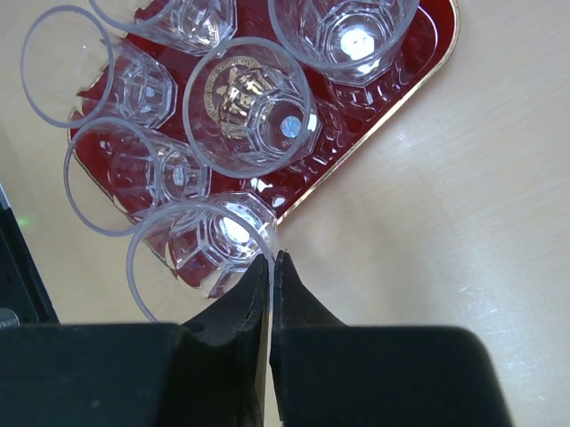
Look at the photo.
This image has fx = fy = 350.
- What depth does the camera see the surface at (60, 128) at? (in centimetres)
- 28.8 centimetres
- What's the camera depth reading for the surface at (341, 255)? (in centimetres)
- 23.2 centimetres
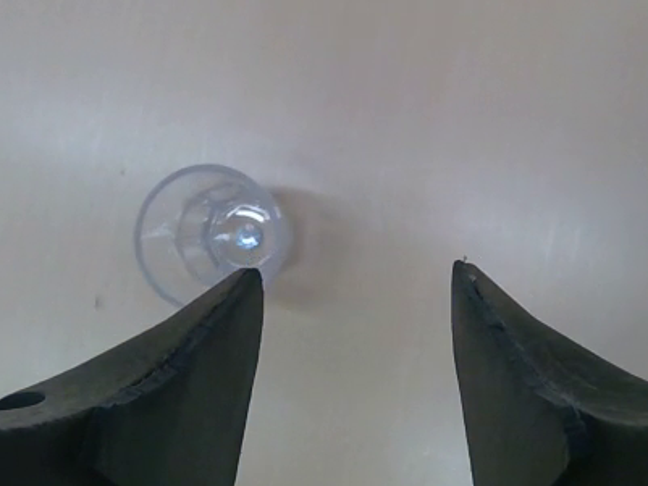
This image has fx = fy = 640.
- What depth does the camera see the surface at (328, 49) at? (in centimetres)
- 33.9 centimetres
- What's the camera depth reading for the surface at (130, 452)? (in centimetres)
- 7.3 centimetres
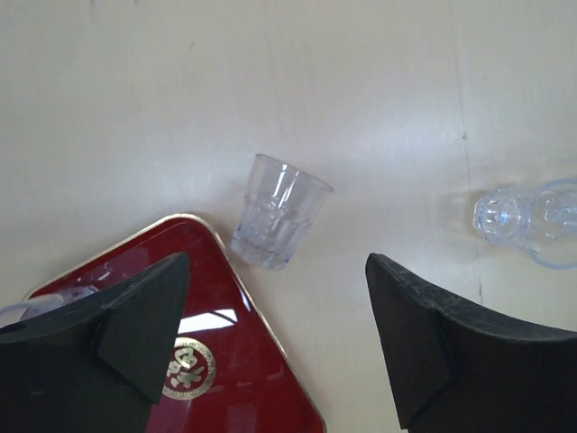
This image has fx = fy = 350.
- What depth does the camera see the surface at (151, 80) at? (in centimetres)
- 27.2 centimetres
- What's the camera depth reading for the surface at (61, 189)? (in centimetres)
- 27.6 centimetres
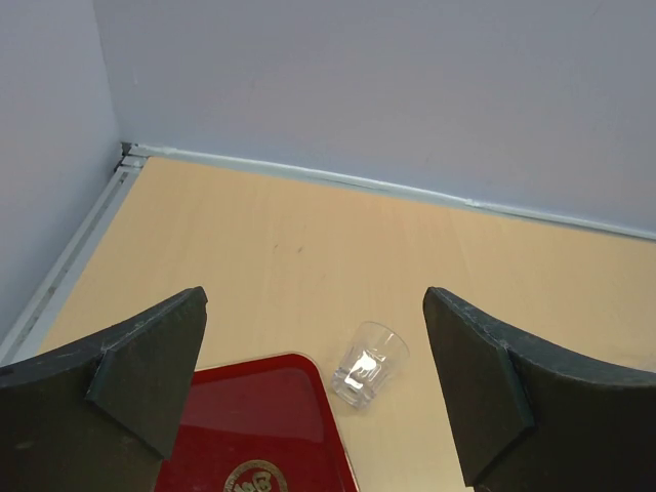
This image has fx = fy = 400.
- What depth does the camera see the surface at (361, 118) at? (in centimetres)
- 61.8 centimetres
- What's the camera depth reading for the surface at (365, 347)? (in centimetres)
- 44.1 centimetres
